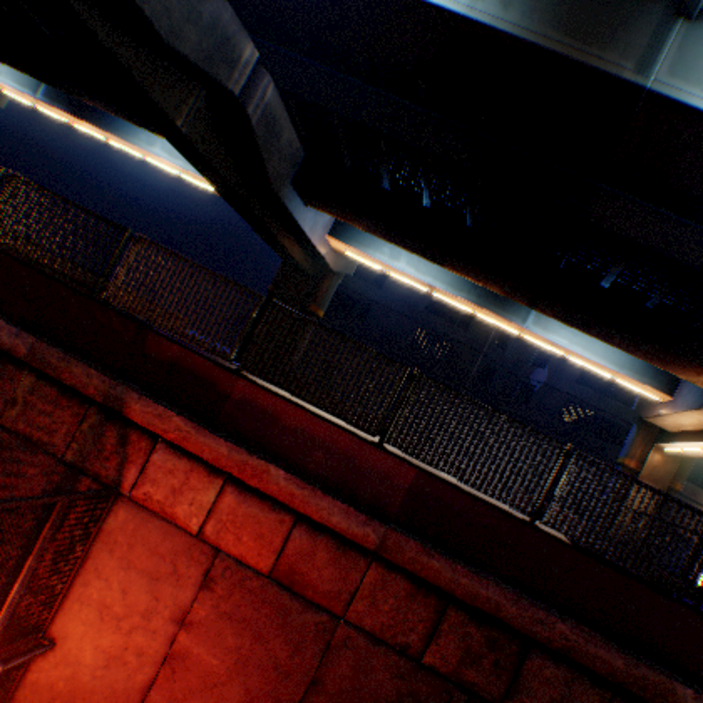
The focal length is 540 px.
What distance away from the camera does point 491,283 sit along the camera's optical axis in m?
20.6

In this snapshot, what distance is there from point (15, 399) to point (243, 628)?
4.94 meters

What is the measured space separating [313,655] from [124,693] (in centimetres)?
284

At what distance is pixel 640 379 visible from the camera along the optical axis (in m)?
22.6

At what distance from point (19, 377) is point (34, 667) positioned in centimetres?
430

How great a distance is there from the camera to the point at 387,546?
7065 millimetres

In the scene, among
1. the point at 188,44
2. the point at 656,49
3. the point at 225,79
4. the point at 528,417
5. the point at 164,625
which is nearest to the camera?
the point at 164,625

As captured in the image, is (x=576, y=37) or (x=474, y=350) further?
(x=474, y=350)

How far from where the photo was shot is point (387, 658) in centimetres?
697

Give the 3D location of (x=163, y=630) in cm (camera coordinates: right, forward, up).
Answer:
(-267, 773, -406)

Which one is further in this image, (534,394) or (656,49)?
(534,394)

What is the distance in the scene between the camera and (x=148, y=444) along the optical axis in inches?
325

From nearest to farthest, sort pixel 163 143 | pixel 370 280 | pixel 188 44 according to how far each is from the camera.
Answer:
pixel 188 44
pixel 163 143
pixel 370 280

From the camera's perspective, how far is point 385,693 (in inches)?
271

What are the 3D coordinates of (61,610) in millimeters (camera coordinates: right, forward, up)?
(-4216, 8099, -3861)

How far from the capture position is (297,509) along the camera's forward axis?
7.59 metres

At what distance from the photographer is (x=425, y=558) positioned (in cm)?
693

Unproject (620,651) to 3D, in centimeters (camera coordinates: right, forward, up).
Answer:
(347, 619, -388)

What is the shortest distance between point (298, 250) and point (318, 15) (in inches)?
678

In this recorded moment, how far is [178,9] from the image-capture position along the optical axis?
13.9m

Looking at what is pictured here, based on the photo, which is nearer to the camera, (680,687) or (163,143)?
(680,687)

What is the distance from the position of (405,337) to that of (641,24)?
109ft

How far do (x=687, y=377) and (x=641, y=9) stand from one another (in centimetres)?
1455
